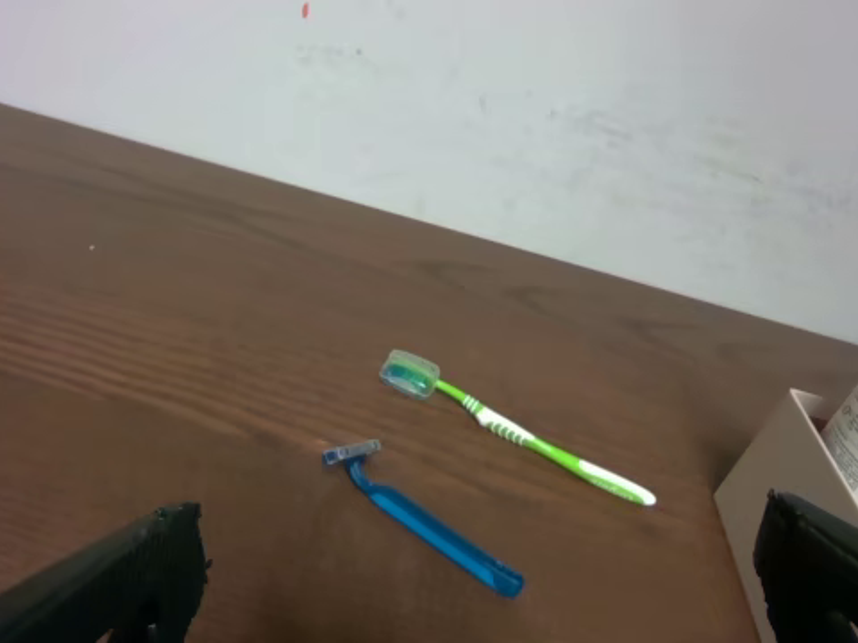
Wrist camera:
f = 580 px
- Which of the green toothbrush near (412, 374) or the blue razor near (483, 565) leaves more empty space between itself and the top of the image?
- The blue razor
- If the items were listed from top to bottom as they appear in the image, would the blue razor near (483, 565) come after the green toothbrush near (412, 374)?
- Yes
